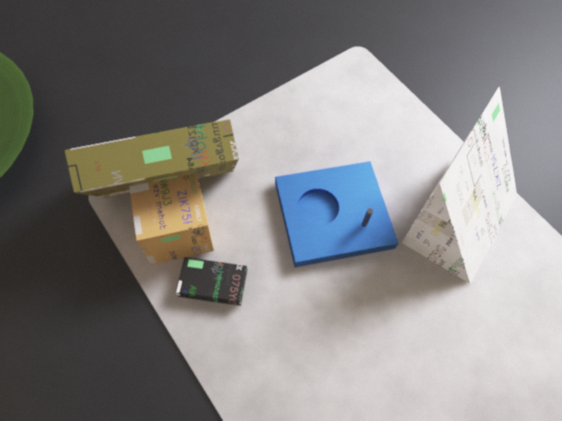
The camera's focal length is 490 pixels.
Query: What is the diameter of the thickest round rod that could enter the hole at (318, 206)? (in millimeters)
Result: 39
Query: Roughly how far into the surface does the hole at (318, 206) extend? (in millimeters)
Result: 8
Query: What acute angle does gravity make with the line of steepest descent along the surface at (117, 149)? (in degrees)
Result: 63
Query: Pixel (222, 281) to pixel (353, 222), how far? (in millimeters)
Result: 130
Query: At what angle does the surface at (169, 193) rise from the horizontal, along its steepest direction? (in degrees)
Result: 0
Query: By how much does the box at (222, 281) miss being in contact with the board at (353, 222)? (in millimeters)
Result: 42
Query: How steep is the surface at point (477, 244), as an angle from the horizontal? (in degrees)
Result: 58
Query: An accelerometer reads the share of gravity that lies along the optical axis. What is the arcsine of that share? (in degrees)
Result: 63
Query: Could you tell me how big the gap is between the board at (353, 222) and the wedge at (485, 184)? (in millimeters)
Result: 8
